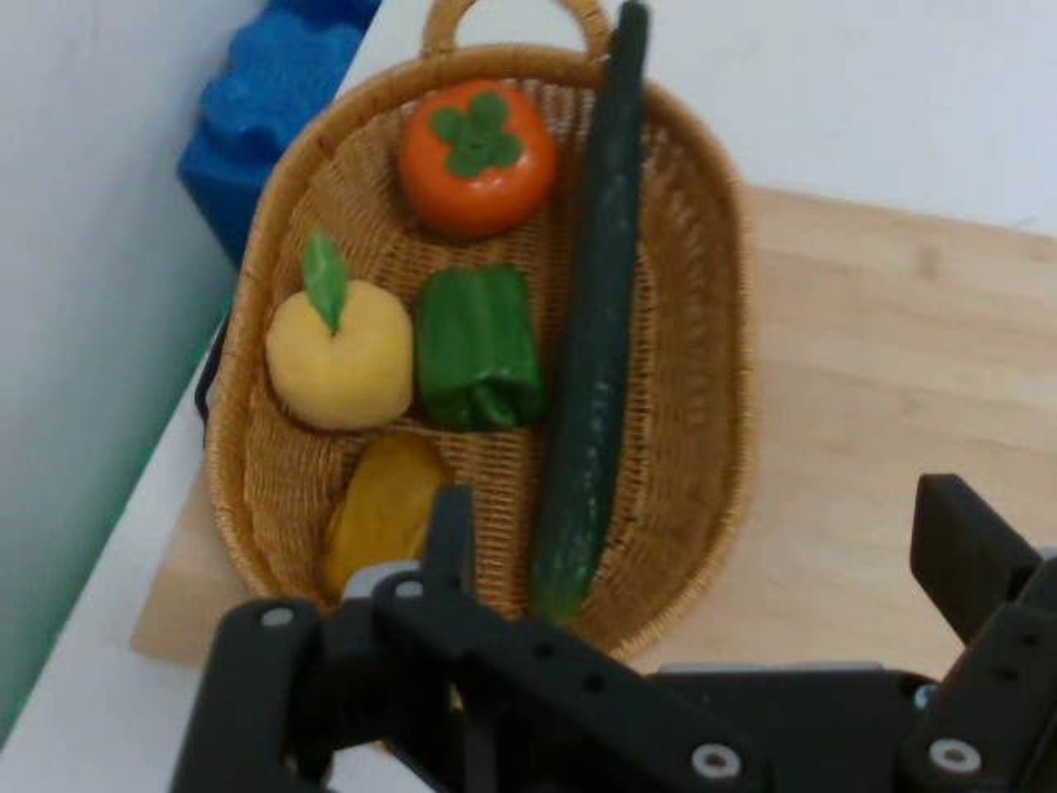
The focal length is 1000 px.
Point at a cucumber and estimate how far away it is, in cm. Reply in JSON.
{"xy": [590, 331], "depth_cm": 51.7}
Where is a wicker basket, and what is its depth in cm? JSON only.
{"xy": [709, 347], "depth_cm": 53.4}
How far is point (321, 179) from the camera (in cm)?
56.8
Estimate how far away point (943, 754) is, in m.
0.095
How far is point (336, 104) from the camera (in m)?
0.564
